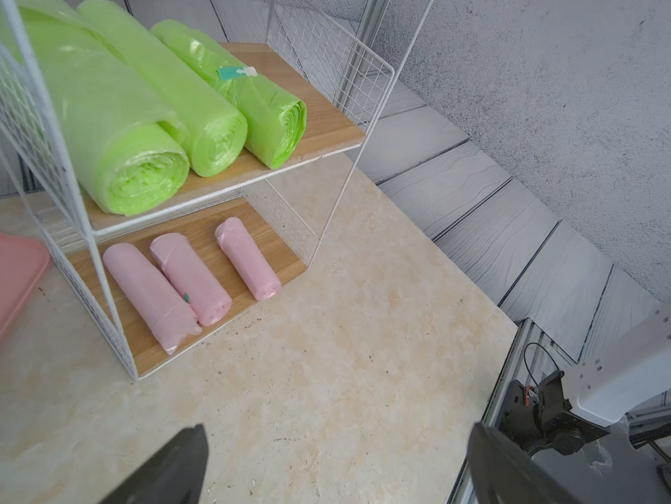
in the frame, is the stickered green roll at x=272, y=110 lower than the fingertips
Nope.
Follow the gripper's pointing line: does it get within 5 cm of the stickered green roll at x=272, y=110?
Nope.
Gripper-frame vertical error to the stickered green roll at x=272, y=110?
9.2 cm up.
